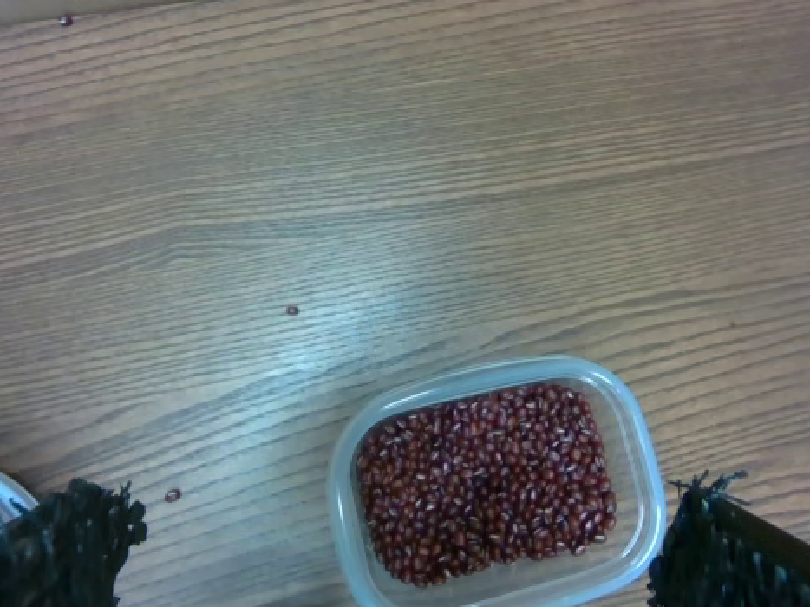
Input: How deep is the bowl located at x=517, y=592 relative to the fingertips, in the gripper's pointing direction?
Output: 12.0 centimeters.
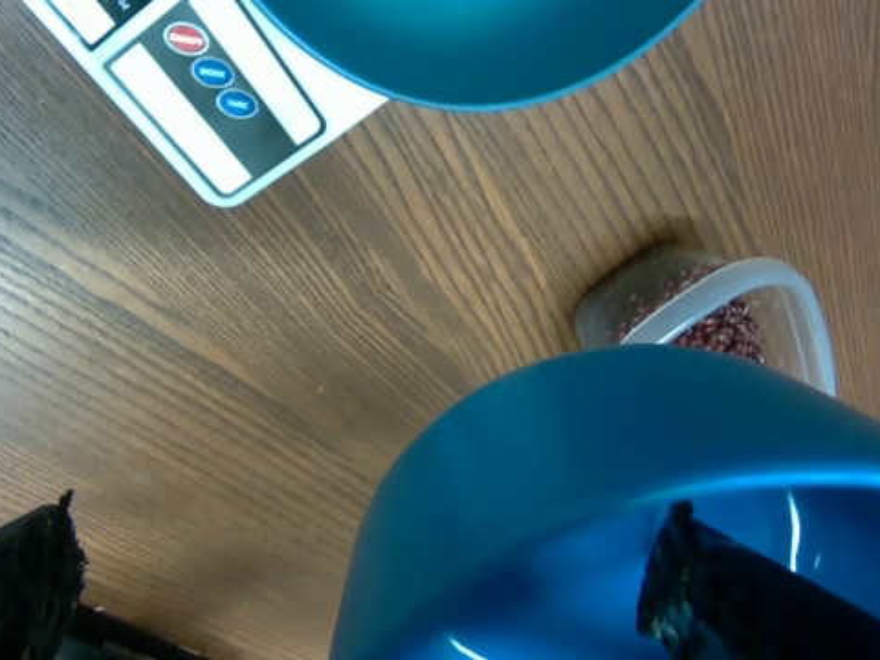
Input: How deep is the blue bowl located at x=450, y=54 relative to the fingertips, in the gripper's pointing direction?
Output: 13.6 centimeters.
